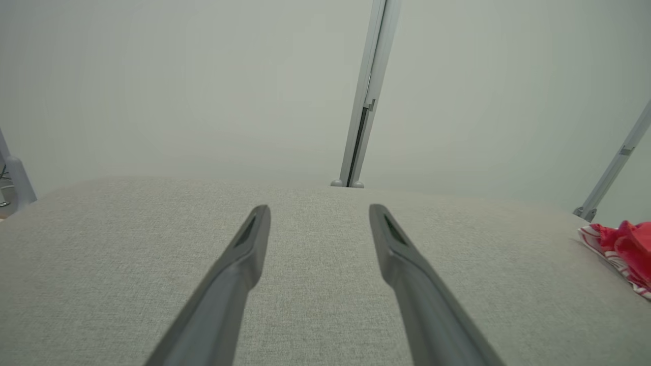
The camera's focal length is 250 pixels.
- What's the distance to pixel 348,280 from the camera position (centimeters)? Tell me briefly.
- About 25.7 centimeters.
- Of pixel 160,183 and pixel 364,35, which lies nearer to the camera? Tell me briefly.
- The closer one is pixel 160,183.
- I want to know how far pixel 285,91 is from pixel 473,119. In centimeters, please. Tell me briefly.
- Somewhere around 58.3 centimeters.
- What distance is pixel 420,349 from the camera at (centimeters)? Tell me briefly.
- Maybe 6.1 centimeters.
